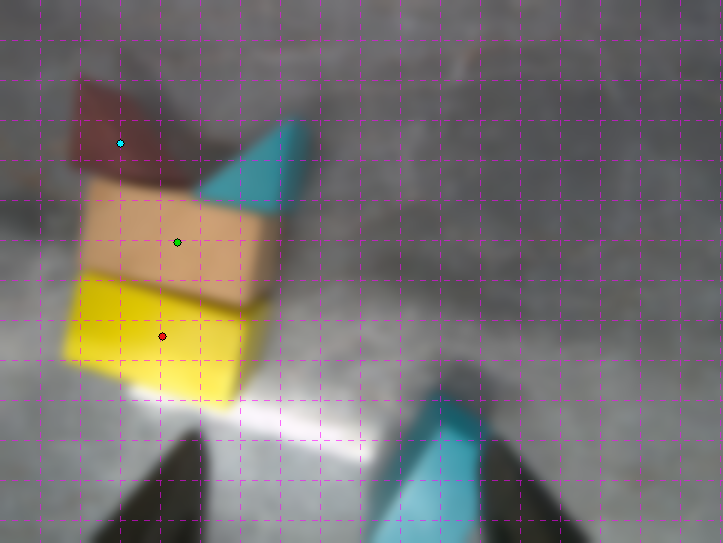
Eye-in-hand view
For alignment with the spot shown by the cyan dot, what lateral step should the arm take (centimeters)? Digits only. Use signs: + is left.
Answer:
7
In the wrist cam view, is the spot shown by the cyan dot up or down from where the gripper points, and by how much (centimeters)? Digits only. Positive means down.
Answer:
-5
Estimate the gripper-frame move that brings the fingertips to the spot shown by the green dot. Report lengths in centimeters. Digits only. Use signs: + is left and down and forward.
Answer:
[5, -2, 6]
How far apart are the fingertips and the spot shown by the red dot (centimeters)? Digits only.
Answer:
7
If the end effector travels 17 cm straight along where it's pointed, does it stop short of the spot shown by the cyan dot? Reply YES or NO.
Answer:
NO
